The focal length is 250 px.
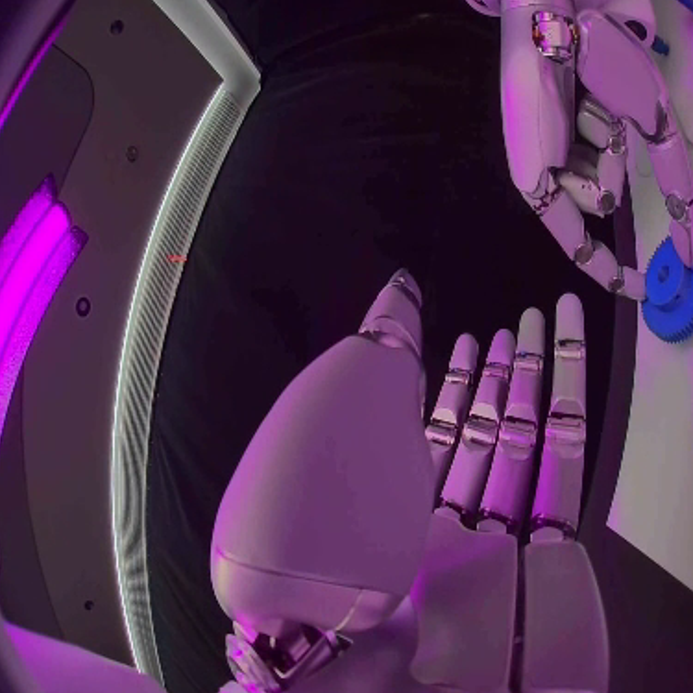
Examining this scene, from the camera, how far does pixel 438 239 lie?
621mm

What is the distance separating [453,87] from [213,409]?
4.333ft

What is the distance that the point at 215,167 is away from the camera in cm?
122.5

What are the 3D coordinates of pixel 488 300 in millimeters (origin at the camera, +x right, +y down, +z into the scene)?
(335, -93, 532)

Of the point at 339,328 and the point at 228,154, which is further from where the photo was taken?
the point at 228,154

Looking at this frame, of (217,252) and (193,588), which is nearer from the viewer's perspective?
(193,588)

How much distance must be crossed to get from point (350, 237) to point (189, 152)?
110.5 cm

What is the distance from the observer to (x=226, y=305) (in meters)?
0.91

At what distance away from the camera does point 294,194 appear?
894mm

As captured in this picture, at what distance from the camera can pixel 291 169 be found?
951 millimetres

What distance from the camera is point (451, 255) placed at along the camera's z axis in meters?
0.60

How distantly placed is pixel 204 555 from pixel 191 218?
1.25m

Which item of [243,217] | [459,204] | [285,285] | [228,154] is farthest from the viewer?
[228,154]

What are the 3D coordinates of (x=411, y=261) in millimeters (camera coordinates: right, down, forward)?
(168, -183, 640)

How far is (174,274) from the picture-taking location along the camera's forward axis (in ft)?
3.69

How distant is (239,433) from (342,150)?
87.4cm

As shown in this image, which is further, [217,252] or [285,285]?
[217,252]

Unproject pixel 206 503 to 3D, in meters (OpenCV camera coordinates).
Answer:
(-0.514, 0.432, 0.759)

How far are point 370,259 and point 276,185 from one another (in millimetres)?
567

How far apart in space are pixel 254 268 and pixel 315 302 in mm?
317

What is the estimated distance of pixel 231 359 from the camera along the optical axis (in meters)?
0.83

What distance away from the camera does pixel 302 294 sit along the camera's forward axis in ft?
2.50

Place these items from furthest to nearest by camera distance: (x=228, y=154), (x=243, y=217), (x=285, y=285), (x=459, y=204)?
1. (x=228, y=154)
2. (x=243, y=217)
3. (x=285, y=285)
4. (x=459, y=204)
